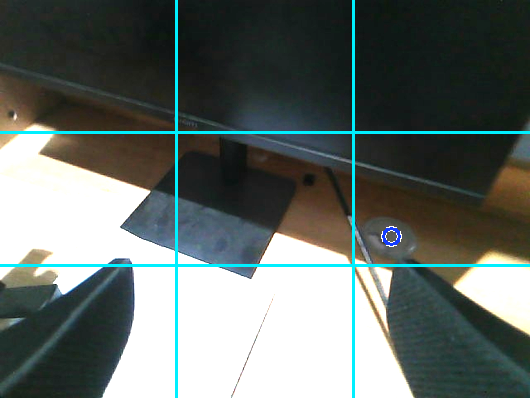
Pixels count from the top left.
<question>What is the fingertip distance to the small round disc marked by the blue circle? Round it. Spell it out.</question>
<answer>Forty-two centimetres.</answer>
